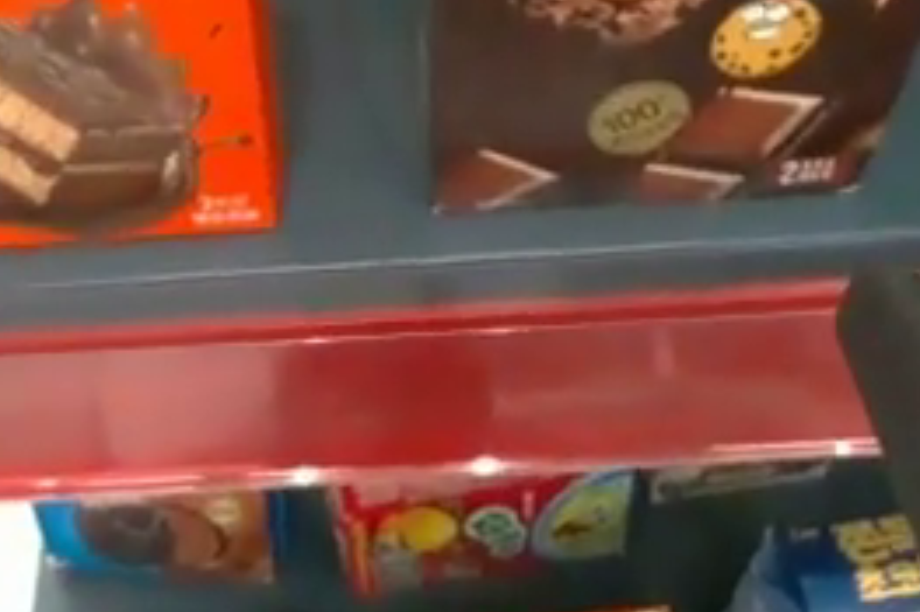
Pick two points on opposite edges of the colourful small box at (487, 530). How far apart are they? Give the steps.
Real size ≈ 14.7 cm
Edges: (340, 540), (626, 521)
Size in the image = √((626 − 340)² + (540 − 521)²) = 287 px
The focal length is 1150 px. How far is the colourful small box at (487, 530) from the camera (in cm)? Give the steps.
Distance = focal length × real size ÷ size in the image = 1150 × 14.7 ÷ 287 = 58.9 cm
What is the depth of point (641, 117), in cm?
22.1
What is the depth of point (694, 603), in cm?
58.8
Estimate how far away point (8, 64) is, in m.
0.21
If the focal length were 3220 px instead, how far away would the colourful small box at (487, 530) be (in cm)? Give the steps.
Distance = focal length × real size ÷ size in the image = 3220 × 14.7 ÷ 287 = 164.9 cm
